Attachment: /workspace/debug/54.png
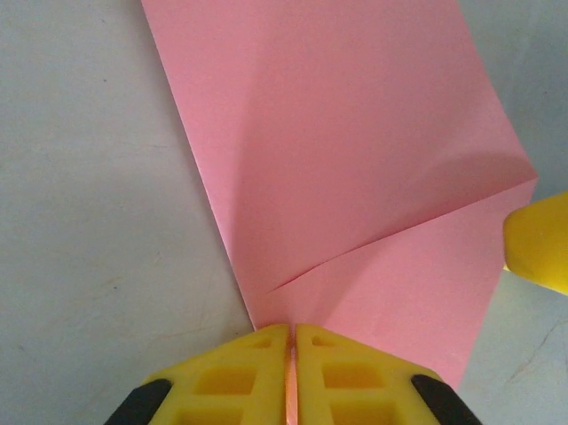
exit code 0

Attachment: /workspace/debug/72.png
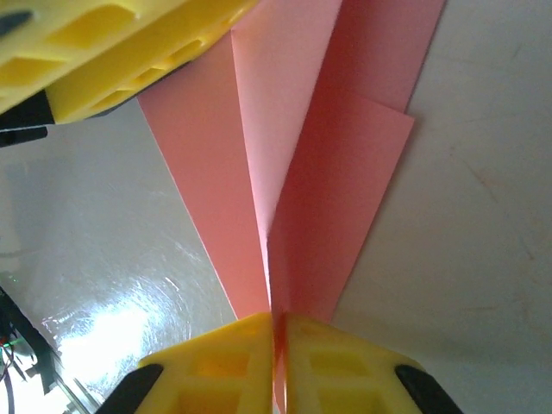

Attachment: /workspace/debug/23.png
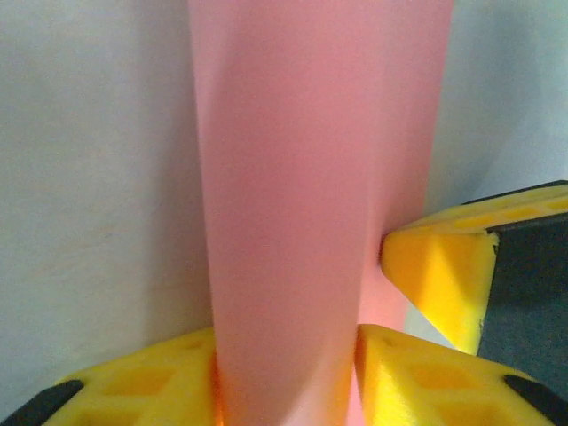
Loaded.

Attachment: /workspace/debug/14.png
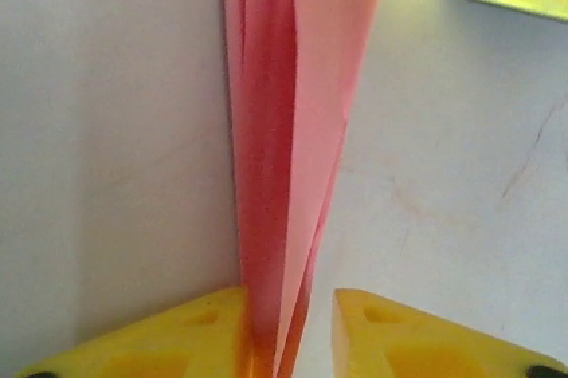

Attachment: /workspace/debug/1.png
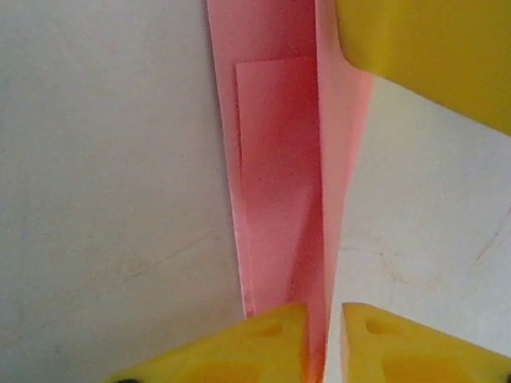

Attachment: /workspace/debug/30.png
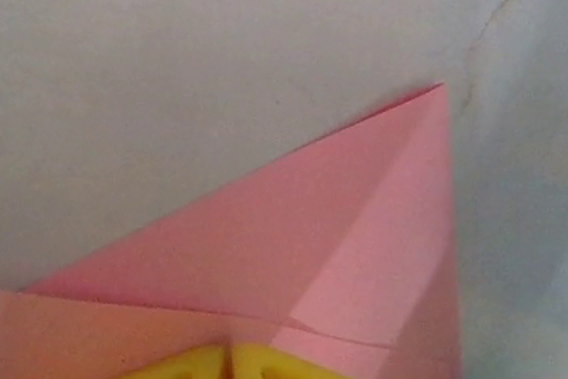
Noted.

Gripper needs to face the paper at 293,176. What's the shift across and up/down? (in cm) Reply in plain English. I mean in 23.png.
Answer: I'd say 0.0 centimetres right and 5.0 centimetres up.
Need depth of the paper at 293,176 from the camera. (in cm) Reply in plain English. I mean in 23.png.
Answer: About 6.4 centimetres.
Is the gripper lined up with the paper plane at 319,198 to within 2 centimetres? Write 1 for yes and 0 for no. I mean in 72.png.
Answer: 0
